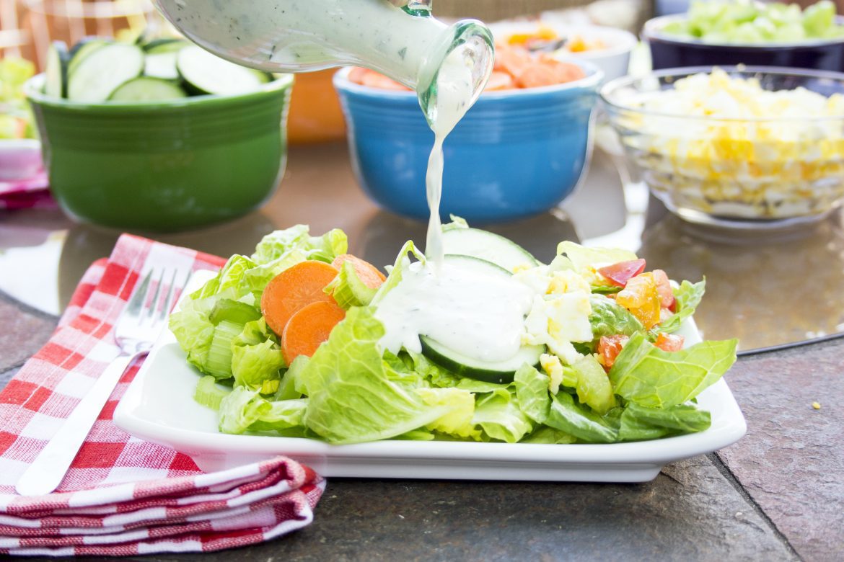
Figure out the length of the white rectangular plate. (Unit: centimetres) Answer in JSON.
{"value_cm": 23.7}
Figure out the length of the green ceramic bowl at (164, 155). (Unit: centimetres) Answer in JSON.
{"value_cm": 13.8}
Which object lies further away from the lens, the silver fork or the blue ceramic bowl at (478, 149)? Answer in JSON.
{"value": "blue ceramic bowl"}
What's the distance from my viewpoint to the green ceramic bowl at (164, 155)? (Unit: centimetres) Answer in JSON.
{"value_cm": 74.7}
